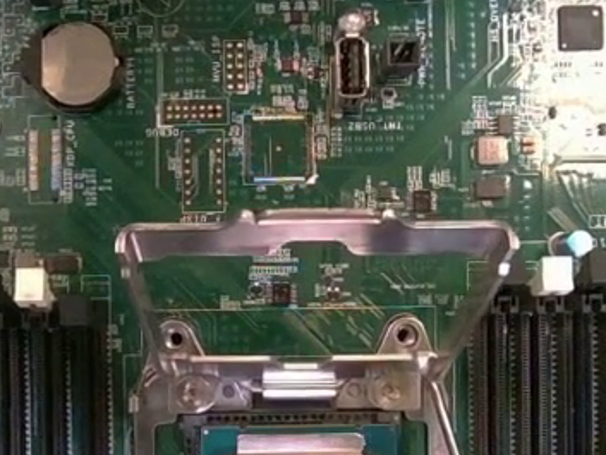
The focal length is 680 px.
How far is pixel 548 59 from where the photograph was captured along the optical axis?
177mm

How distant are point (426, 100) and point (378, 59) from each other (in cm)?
1.5

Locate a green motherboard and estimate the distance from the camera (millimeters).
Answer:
(217, 79), 170 millimeters

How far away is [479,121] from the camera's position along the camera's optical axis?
0.173 m

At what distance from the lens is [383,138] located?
6.75 inches

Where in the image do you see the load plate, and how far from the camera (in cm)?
(318, 253), 16.7 cm

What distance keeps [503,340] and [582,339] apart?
0.019 metres

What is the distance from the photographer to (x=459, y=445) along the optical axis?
16.1 centimetres

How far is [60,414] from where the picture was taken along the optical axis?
155 millimetres

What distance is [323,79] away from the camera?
172mm

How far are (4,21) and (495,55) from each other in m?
0.122

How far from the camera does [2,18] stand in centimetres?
16.9

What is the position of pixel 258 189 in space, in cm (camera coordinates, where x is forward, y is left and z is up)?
(16.8, 1.1, 0.9)

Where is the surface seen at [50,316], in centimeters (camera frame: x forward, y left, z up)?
(14.7, 5.7, -2.0)

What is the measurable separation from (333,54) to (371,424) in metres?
0.090

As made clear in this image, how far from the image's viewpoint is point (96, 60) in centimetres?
16.4
